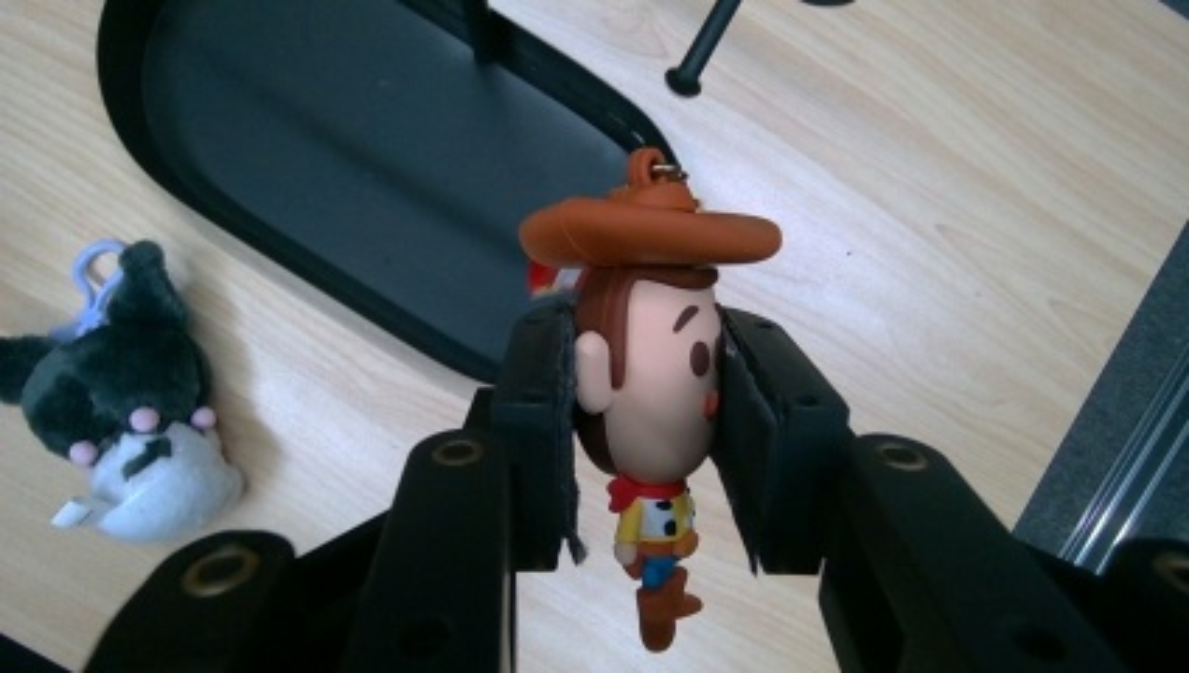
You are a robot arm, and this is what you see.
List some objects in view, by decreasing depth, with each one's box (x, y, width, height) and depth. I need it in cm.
- black tray: [98, 0, 575, 381], 30.8 cm
- black plush keychain: [0, 241, 244, 300], 26.1 cm
- black metal stand: [87, 306, 1102, 367], 6.7 cm

